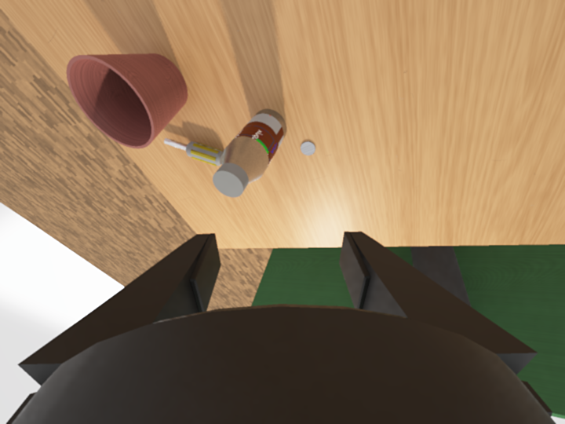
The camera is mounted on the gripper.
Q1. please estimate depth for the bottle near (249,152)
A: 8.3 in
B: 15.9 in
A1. A

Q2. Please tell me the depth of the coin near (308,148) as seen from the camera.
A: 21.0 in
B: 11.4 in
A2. B

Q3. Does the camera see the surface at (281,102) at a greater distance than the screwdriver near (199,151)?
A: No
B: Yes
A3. A

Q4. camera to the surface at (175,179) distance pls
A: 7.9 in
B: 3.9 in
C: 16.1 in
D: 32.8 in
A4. C

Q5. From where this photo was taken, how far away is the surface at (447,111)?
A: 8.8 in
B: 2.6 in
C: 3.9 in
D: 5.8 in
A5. A

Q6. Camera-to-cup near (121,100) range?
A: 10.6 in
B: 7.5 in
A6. A

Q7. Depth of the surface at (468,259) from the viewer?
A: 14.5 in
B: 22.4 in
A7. B

